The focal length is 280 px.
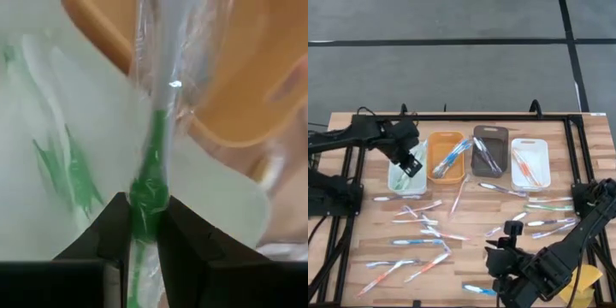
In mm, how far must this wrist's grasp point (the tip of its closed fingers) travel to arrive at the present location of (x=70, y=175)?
104

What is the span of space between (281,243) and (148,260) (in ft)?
0.714

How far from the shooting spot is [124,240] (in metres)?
0.067

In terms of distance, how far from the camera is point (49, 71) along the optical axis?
18.7cm

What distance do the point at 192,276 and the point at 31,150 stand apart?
0.529ft

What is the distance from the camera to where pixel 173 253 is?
81 mm

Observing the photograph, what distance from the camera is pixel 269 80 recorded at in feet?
0.657

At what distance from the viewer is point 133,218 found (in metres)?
0.090

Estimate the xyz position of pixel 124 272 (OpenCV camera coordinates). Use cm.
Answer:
(-0.7, 2.8, 6.4)

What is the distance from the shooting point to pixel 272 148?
10.21 inches

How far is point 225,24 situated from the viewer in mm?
224

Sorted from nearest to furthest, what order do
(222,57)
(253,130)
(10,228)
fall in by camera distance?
(253,130) < (10,228) < (222,57)

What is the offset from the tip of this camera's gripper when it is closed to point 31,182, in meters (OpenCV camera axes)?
(-0.087, 0.001, 0.085)

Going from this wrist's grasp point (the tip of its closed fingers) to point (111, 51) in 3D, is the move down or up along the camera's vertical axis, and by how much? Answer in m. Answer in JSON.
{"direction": "up", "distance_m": 0.093}

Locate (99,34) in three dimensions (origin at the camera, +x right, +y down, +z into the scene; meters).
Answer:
(-0.039, -0.085, 0.194)

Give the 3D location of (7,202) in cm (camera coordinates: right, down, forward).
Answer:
(-10.7, 3.6, 19.2)

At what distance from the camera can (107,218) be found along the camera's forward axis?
79mm

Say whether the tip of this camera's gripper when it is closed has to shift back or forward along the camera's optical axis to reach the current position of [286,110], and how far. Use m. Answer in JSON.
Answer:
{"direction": "forward", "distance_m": 0.057}

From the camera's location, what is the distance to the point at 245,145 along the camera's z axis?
0.159 metres

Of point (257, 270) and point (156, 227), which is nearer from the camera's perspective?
point (257, 270)

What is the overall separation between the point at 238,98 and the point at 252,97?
0.012 metres

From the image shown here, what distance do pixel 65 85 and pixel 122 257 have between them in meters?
0.160

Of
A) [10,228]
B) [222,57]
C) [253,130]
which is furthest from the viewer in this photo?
[222,57]

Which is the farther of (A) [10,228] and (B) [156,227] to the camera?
(A) [10,228]

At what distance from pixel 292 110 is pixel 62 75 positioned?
147mm

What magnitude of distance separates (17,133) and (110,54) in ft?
0.287

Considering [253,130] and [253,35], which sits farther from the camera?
[253,35]
